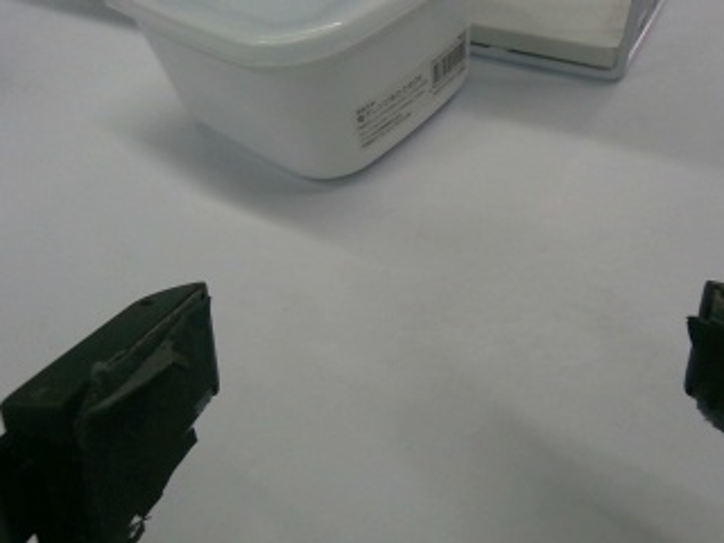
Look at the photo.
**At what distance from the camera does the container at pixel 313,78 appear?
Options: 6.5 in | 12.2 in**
6.5 in

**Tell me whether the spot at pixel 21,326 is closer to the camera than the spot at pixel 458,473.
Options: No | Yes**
No

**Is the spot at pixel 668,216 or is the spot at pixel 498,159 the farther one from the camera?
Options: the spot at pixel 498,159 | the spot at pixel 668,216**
the spot at pixel 498,159

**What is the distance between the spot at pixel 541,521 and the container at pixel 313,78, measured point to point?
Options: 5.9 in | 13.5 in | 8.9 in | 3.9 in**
5.9 in

